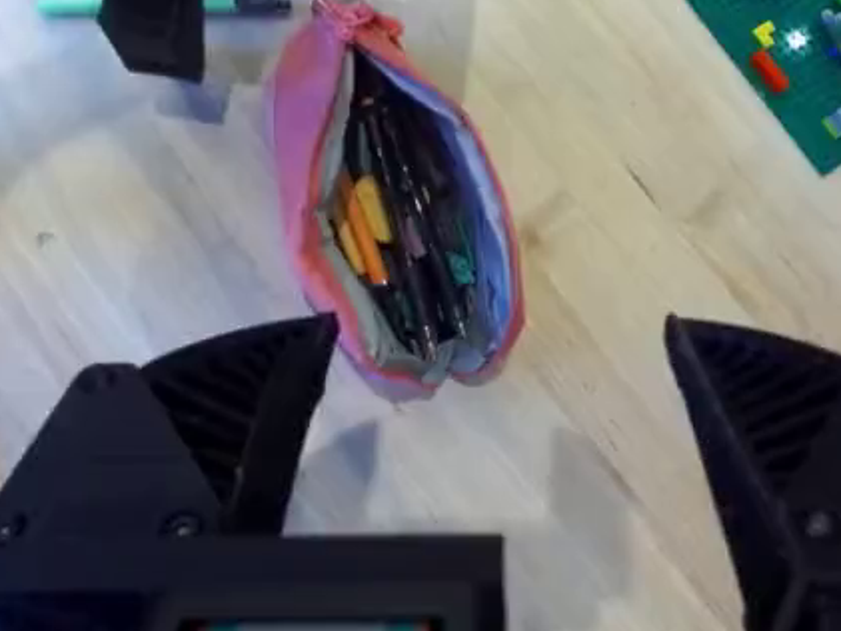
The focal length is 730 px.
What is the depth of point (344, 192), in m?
0.41
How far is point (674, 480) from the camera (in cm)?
43.2
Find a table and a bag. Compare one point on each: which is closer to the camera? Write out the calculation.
Table: pixel (686, 296), depth ≈ 46.3 cm
Bag: pixel (396, 216), depth ≈ 40.7 cm
Compare the depths: 40.7 < 46.3
Closer to the camera: bag
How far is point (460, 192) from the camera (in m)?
0.40
